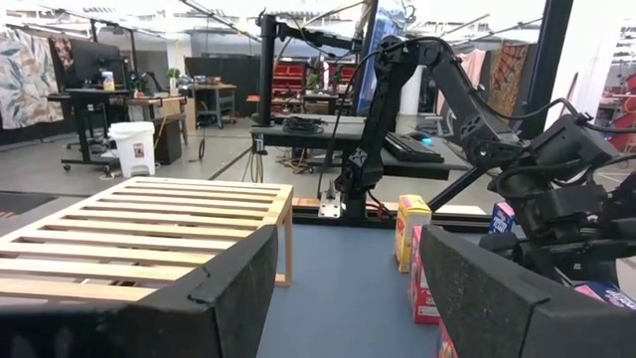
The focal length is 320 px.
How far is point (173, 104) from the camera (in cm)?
457.8
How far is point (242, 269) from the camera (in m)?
0.07
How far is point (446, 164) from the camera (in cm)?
110.4
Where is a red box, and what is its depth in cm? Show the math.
Location: (422, 303)
Opposite edges: (411, 242), (427, 324)
Size in the image = √((427 − 411)² + (324 − 242)²) = 84 px
Physical size ≈ 11.5 cm
Depth = focal length × physical size ÷ size in the image = 320 × 11.5 ÷ 84 = 43.8 cm
